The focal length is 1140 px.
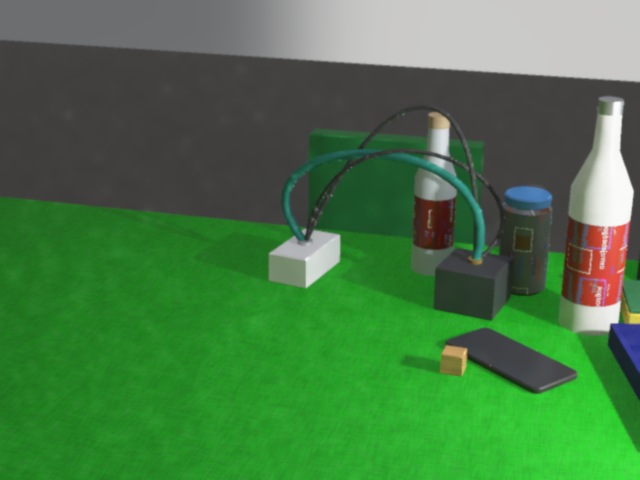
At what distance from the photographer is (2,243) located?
175.2 cm

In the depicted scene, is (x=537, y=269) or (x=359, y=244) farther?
(x=359, y=244)

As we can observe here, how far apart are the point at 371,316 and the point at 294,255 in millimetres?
154

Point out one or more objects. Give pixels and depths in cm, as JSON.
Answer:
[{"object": "bottle", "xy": [433, 204], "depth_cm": 161.2}, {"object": "phone", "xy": [513, 360], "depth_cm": 138.1}]

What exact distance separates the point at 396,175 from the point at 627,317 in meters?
2.053

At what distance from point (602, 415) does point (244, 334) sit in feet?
1.502

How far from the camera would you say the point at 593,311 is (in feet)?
4.778

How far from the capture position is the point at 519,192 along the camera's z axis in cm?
156.3

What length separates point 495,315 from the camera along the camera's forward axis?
1515 mm

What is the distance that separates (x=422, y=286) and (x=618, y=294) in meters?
0.281

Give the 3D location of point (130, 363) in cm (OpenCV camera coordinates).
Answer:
(-22.9, 14.9, 138.0)

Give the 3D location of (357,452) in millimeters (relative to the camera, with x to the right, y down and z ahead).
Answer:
(39, 223, 1196)

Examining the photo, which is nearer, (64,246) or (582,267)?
(582,267)

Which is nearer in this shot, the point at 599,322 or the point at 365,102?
the point at 599,322

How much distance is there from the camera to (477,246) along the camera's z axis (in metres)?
1.521

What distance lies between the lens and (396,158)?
1539 mm

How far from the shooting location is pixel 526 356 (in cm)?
139.1

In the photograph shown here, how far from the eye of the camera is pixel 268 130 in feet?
15.817
